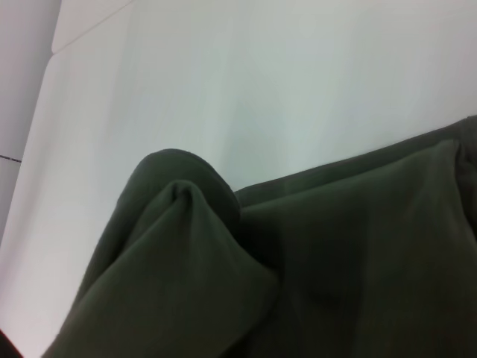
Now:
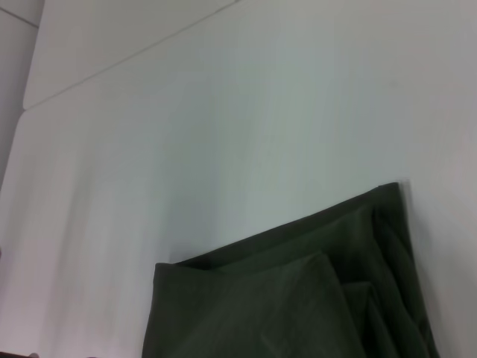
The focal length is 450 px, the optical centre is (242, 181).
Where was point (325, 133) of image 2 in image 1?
[398, 43]
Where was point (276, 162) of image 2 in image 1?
[330, 85]
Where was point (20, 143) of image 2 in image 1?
[48, 88]
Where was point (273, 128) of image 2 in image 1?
[327, 44]
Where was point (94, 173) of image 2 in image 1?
[118, 114]
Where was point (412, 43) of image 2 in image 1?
out of view
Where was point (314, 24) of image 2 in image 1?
out of view
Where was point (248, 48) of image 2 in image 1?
out of view
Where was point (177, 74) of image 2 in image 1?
out of view
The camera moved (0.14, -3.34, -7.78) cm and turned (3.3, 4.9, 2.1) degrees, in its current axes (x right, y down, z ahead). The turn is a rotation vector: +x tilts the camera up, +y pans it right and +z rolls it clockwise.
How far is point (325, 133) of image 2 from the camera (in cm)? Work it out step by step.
Match in image 1: (398, 43)
Lens distortion: small
With the camera's turn undone = (398, 43) rotated by (-3.3, -4.9, -2.1) degrees = (350, 69)
Shift in y = 69 - 133 = -64 px
Pixels from centre = 69 - 181 = -112 px
Depth = (focal length * move down - pixels from centre * move ahead) / shift = (450 * (-3.34) - (-112) * (-7.78)) / (-64) = (-1503 - 871.36) / (-64) = -2374.36 / (-64) = 37.1 cm
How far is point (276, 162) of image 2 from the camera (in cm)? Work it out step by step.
Match in image 1: (330, 85)
Lens distortion: small
With the camera's turn undone = (330, 85) rotated by (-3.3, -4.9, -2.1) degrees = (287, 110)
Shift in y = 110 - 162 = -52 px
Pixels from centre = 110 - 181 = -71 px
Depth = (focal length * move down - pixels from centre * move ahead) / shift = (450 * (-3.34) - (-71) * (-7.78)) / (-52) = (-1503 - 552.38) / (-52) = -2055.38 / (-52) = 39.5 cm
